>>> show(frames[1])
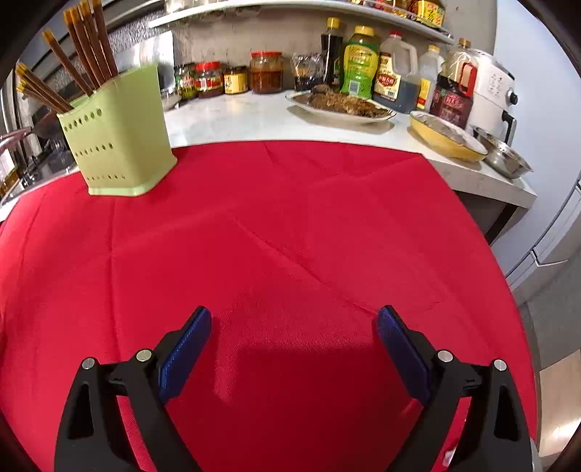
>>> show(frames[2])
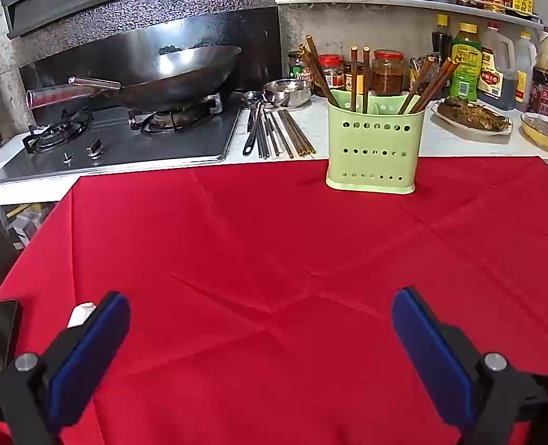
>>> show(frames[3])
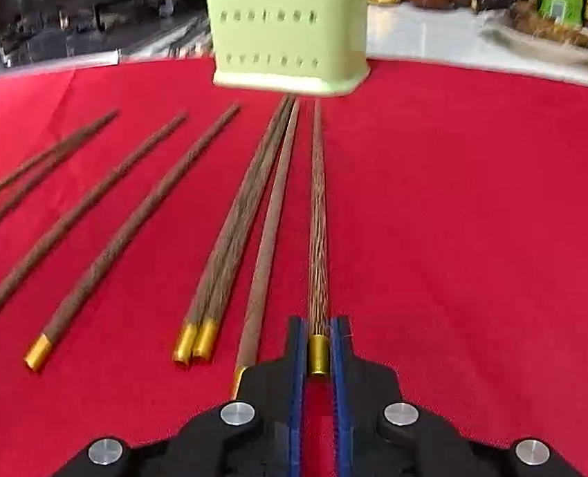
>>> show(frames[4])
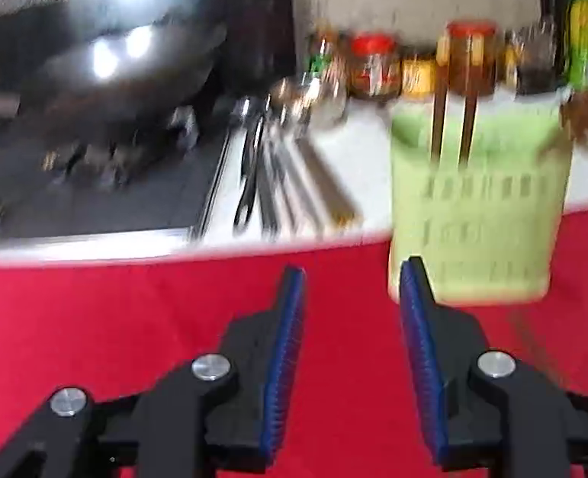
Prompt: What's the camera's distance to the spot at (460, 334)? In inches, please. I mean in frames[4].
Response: 3 inches from the camera.

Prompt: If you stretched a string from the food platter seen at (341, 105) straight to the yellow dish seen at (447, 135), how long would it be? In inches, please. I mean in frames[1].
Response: Roughly 8 inches.

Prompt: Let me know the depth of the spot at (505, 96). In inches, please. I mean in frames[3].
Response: 13 inches, roughly.

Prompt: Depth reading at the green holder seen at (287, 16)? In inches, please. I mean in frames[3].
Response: Around 12 inches.

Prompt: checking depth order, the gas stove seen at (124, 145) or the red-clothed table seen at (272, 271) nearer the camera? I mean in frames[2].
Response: The nearer one is the red-clothed table.

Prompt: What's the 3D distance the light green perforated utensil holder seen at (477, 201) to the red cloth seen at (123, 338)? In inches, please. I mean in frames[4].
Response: approx 12 inches

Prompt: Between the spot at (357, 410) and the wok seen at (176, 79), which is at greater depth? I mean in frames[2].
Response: The wok seen at (176, 79) is farther.

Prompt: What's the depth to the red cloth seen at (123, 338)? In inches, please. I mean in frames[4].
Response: Looks like 15 inches.

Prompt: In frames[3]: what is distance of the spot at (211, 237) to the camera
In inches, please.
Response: Somewhere near 8 inches.

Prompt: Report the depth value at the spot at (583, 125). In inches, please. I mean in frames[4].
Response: I'd say 22 inches.

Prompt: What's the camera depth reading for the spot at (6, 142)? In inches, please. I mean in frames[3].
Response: Somewhere near 13 inches.

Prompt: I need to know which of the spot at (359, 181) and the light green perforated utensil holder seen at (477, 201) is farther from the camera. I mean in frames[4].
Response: The spot at (359, 181) is further.

